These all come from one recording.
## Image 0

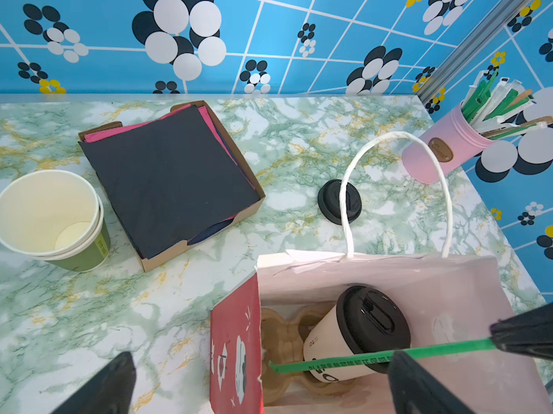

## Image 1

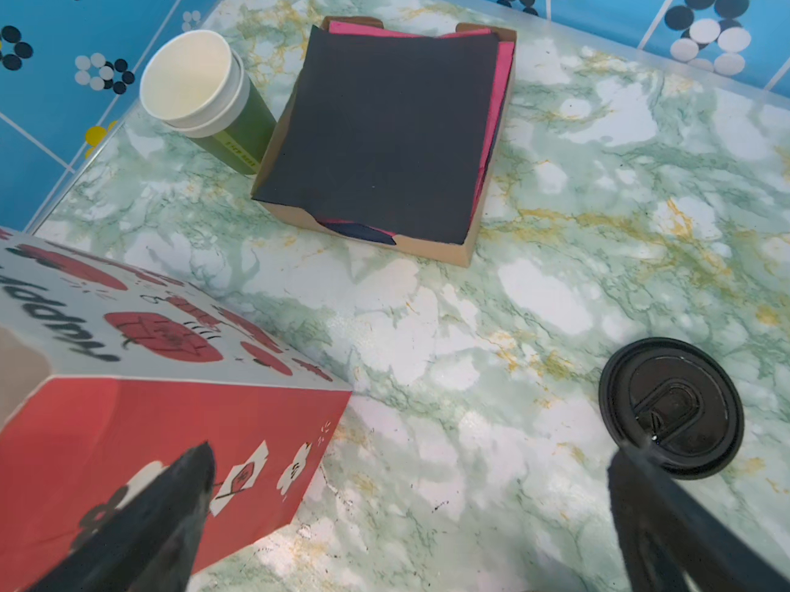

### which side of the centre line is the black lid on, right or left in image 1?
right

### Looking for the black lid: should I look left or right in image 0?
right

